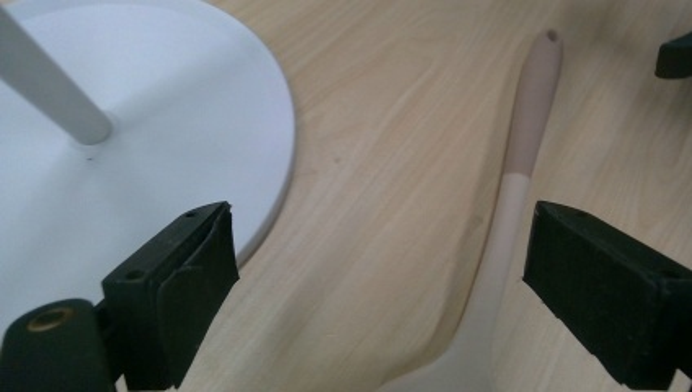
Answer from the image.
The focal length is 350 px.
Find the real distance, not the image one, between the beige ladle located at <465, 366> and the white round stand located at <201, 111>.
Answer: approximately 0.186 metres
